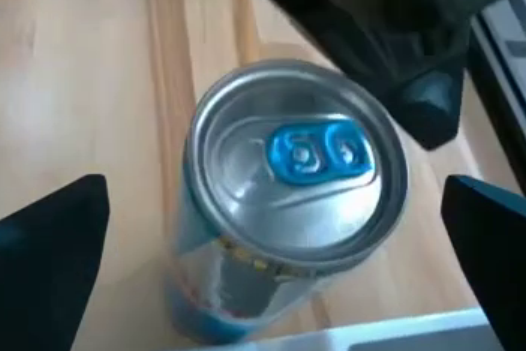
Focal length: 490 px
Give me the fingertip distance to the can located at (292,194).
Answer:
About 3 millimetres.
